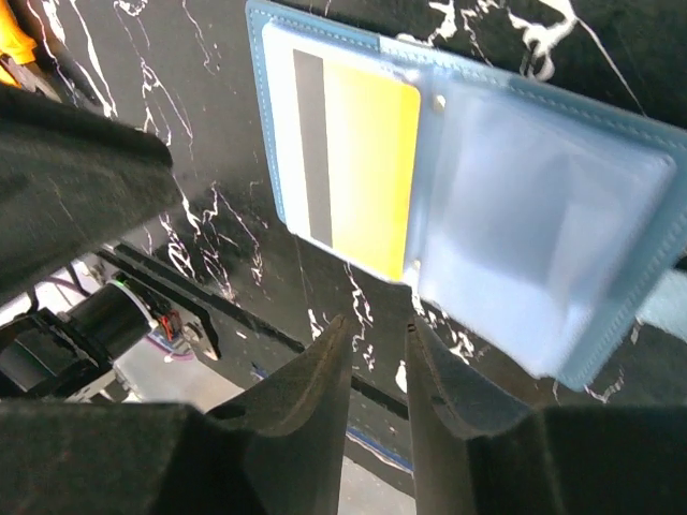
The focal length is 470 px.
**what's the forward distance to the thin credit card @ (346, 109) from the fingertips along the approach axis
I need it in m. Reply in plain English.**
About 0.059 m, forward only.

**How far sideways must you move the gripper to be aligned with the thin credit card (m)? Reply in plain English.**
0.010 m left.

